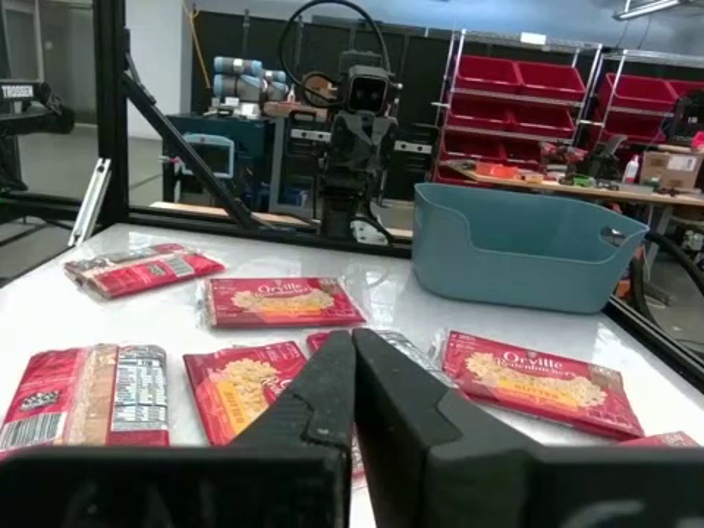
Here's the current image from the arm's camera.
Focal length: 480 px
Getting the fingertips onto the barcode seen at (x=24, y=433) requires moving 184 mm to the left, 145 mm down and 143 mm forward.
Measured against the claw, the red popcorn bag seen at (x=301, y=301) lies left.
For the fingertips to be even with the red popcorn bag seen at (x=301, y=301), the arm must advance 382 mm.
